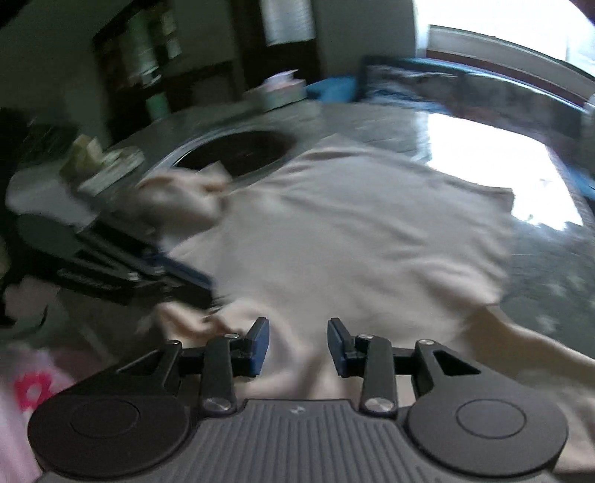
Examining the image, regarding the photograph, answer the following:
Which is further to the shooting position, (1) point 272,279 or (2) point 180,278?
(1) point 272,279

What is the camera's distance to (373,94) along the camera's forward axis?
1477 mm

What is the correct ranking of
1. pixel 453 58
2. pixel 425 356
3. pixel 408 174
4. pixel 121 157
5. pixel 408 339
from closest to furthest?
1. pixel 425 356
2. pixel 408 339
3. pixel 408 174
4. pixel 121 157
5. pixel 453 58

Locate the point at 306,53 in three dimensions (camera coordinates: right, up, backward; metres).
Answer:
(0.088, 1.741, -1.895)

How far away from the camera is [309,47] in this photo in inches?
72.63

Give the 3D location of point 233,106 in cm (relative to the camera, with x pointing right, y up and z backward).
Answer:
(-18.4, 44.0, -71.1)

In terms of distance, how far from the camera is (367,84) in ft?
5.080

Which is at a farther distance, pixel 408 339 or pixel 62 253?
pixel 408 339

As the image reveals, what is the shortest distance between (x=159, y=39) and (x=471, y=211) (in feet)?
12.444

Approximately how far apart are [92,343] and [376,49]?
2.211 m

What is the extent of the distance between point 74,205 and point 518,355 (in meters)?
0.335

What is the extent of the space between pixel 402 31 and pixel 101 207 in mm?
2136

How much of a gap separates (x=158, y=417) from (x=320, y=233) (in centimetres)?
21.7

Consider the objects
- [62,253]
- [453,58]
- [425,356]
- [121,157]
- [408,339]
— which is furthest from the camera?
[453,58]

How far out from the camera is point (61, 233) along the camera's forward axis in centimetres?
11.8

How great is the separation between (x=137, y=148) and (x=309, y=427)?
756 millimetres

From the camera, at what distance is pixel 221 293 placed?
0.214 meters

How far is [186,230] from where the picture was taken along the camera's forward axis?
278 mm

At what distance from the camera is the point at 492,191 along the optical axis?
275 millimetres

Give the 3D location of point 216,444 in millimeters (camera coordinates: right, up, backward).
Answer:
(-15, -36, -42)

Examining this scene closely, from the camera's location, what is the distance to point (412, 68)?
140.4cm

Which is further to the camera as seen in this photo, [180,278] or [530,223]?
[530,223]

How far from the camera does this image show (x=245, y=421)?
5.0 cm
